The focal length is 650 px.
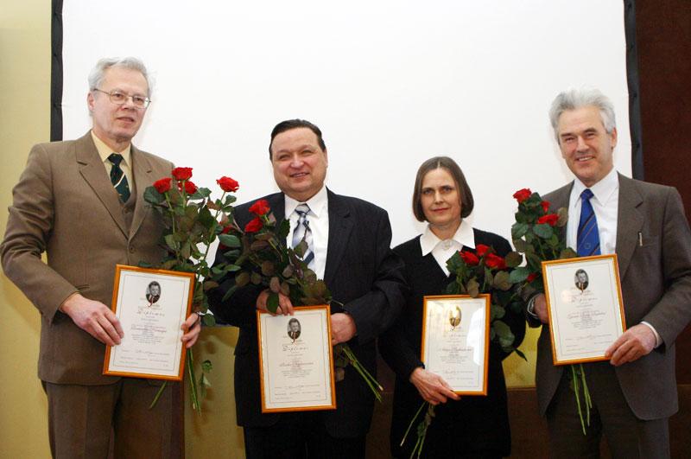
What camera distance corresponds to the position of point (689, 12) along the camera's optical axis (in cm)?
361

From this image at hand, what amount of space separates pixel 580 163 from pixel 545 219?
0.31 meters

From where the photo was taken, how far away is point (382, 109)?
3.39 meters

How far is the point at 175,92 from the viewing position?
337cm

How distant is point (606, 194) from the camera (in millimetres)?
2480

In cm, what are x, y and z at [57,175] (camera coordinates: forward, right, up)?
(230, -102, 19)

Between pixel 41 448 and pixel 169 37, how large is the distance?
2.25m

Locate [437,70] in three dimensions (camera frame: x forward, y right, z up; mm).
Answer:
(3416, 483, 834)

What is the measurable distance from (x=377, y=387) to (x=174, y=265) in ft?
2.95

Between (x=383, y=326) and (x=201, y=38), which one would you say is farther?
(x=201, y=38)

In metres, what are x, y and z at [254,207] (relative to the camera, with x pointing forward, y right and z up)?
(2.32, -0.32, 0.08)

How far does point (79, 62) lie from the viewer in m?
3.34

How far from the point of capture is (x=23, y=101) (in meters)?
3.45

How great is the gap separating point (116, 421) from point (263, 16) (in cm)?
212

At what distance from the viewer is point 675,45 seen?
3.57 meters

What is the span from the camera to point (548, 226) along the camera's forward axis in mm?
2348

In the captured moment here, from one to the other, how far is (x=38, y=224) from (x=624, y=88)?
2876 millimetres

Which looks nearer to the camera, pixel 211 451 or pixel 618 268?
pixel 618 268

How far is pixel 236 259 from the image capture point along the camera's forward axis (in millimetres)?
2430

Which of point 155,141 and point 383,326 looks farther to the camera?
point 155,141

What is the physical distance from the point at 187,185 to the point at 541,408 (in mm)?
1549
